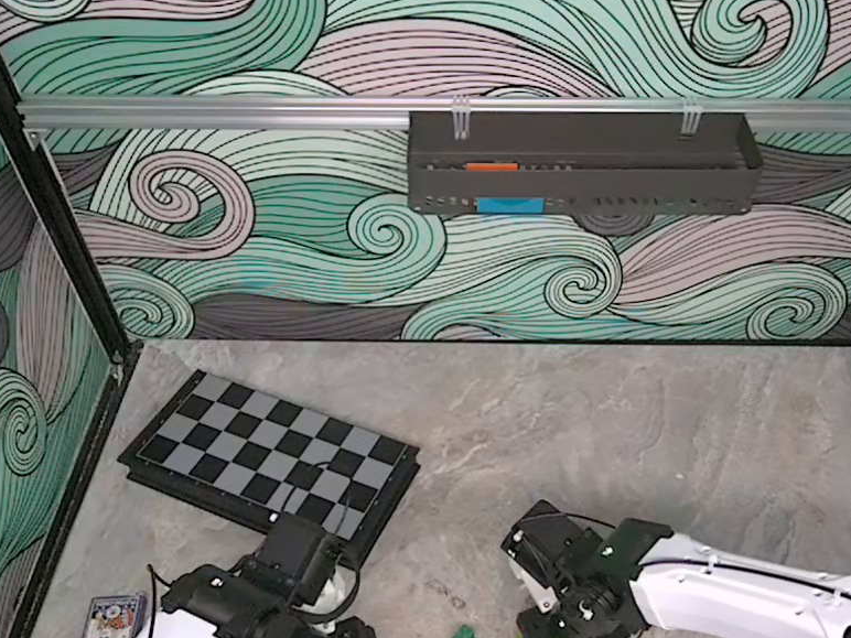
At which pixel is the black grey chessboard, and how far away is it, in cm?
(289, 472), 103.3 cm
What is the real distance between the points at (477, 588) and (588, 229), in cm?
52.3
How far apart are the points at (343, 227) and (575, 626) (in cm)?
65.5
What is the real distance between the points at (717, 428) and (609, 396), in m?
0.158
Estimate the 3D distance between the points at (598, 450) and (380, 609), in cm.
37.2
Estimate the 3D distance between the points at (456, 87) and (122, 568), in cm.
71.9
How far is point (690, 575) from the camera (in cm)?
59.1
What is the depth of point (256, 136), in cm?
102.0
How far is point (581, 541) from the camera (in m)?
0.715
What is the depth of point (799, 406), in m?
1.160
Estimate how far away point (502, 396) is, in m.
1.176
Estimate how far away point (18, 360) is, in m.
1.016
